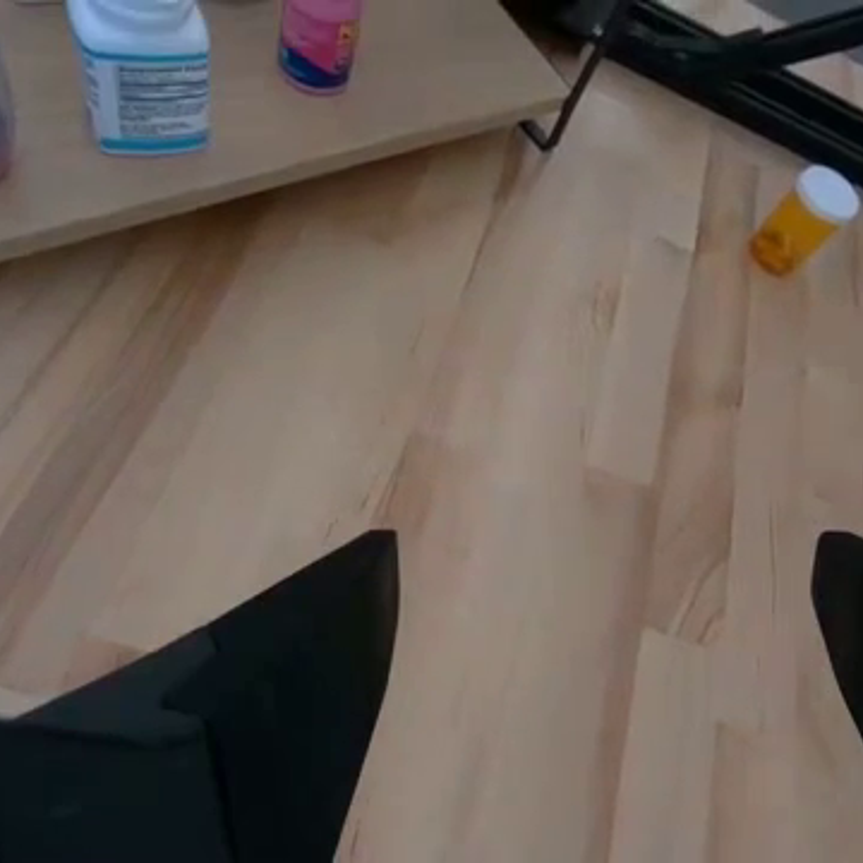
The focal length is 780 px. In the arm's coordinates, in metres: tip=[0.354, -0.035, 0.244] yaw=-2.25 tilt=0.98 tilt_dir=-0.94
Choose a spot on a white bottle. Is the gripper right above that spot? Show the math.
White bottle: at (145, 44)
Going straight down, the gripper lands at: (342, 812)
Error right in the image: about -0.134 m
Error up in the image: about 0.255 m
Image right, in the arm's axes = (cos(yaw), sin(yaw)) = (cos(-2.25), sin(-2.25)) = (-0.628, -0.778)
Image up, in the arm's axes = (-sin(yaw), cos(yaw)) = (0.778, -0.628)
Move = error right * image right + error up * image up = -0.134 * (-0.628, -0.778) + 0.255 * (0.778, -0.628) = (0.283, -0.056) m
Target = tip + move = (0.354, -0.035) + (0.283, -0.056) = (0.637, -0.091) m
Distance to move = sqrt(0.283^2 + (-0.056)^2) = 0.288 m
Lined up (within 0.02 m)? 0.288 >= 0.02, so no
